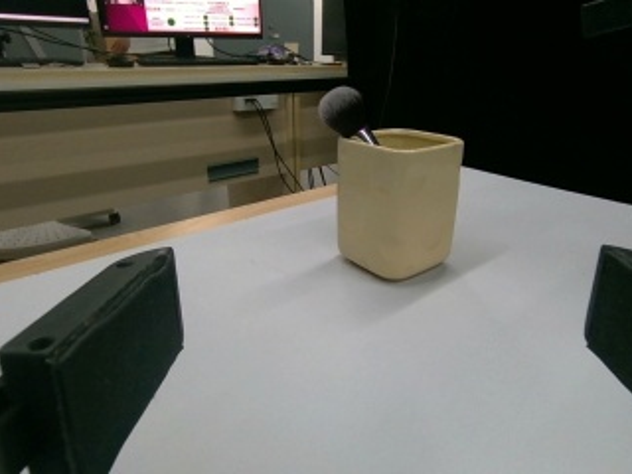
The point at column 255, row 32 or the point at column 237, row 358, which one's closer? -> The point at column 237, row 358
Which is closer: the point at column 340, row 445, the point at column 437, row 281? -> The point at column 340, row 445
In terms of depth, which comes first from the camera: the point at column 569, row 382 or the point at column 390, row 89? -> The point at column 569, row 382
